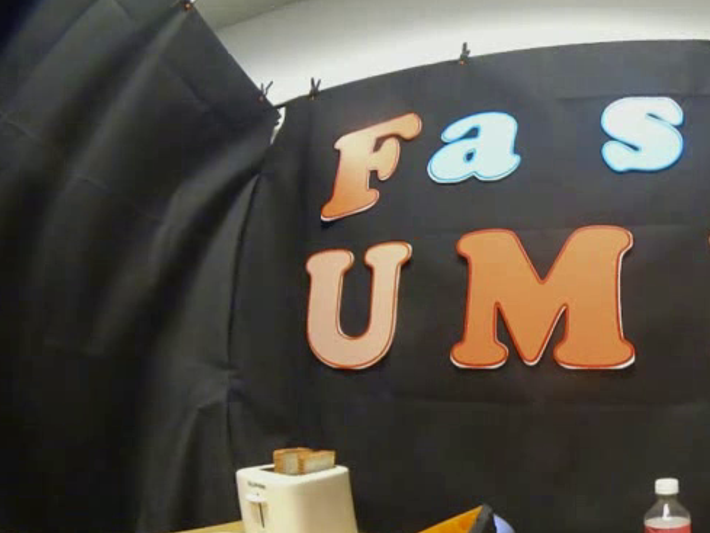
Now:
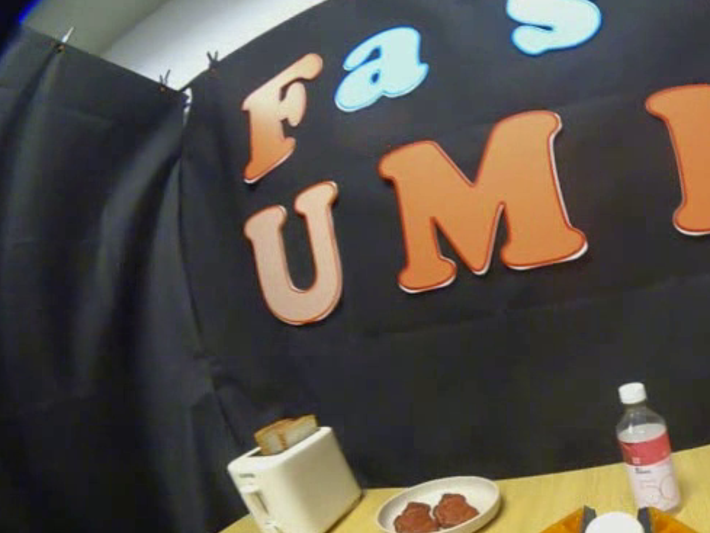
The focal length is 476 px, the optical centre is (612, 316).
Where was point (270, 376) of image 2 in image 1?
[288, 407]
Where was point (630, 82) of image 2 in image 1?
[699, 214]
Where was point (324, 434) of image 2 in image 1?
[341, 472]
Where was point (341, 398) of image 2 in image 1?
[356, 446]
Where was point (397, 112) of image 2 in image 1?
[484, 195]
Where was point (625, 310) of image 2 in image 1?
[655, 419]
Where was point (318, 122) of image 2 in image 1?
[406, 183]
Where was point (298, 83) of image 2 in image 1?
[394, 139]
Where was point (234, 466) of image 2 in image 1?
[244, 473]
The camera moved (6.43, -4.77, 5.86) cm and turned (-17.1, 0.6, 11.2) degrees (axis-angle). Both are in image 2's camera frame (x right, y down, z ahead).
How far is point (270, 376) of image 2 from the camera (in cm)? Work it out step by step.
In image 1: (288, 407)
Lens distortion: too large to triangulate
Depth ≈ 88.2 cm
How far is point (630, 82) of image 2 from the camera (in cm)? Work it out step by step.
In image 1: (699, 214)
Lens distortion: too large to triangulate
Depth ≈ 78.8 cm
